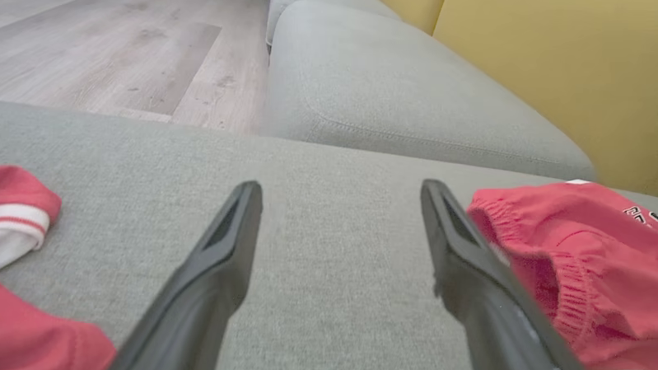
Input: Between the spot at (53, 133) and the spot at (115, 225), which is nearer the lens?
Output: the spot at (115, 225)
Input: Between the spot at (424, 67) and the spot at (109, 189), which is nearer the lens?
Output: the spot at (109, 189)
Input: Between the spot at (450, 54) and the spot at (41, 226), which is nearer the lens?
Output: the spot at (41, 226)
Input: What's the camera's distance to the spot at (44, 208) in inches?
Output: 8.3 inches
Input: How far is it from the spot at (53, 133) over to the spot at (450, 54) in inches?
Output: 41.9 inches
